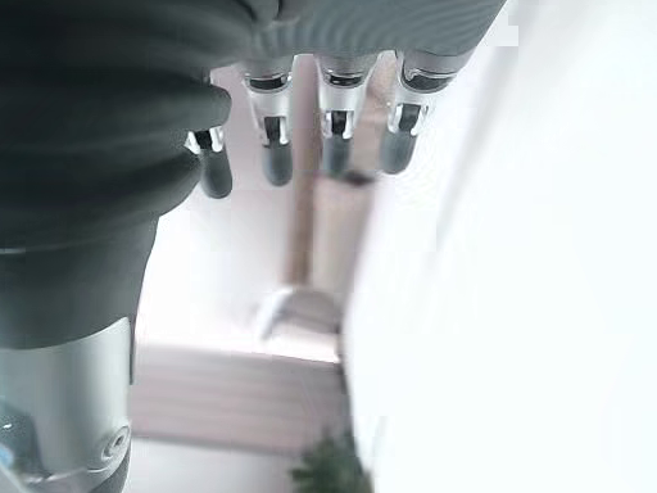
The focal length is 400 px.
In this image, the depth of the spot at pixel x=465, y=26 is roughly 9.2 cm.
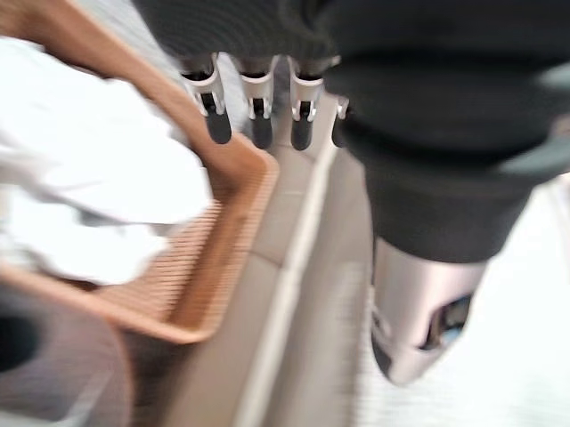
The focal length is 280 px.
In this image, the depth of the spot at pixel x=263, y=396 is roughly 34.7 cm.
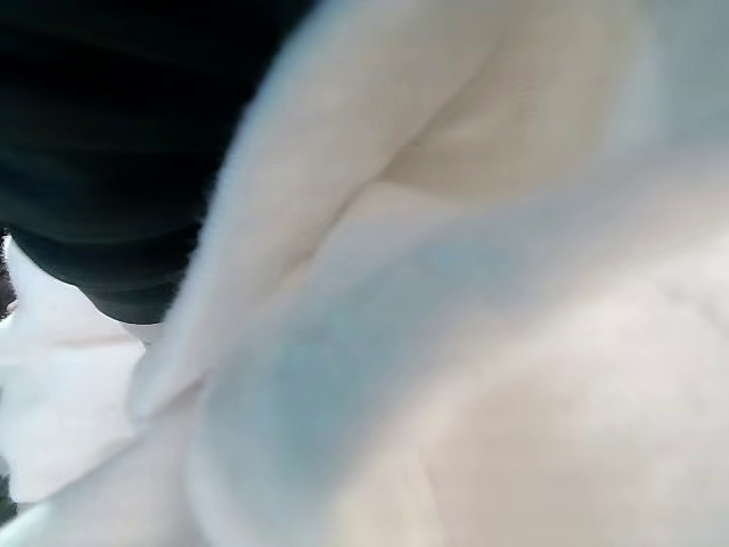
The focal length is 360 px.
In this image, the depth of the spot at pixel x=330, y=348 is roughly 6.1 cm.
